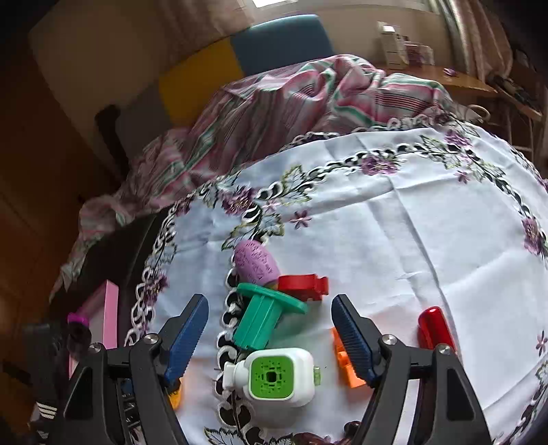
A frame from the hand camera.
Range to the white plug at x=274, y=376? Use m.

0.134 metres

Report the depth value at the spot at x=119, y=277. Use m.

0.367 metres

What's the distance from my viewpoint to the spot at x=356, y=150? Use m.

0.313 metres

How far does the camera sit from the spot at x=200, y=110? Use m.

0.726 metres

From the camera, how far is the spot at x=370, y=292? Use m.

0.186 metres

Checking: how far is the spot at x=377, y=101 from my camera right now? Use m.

0.319 metres

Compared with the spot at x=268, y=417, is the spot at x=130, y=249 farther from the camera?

yes

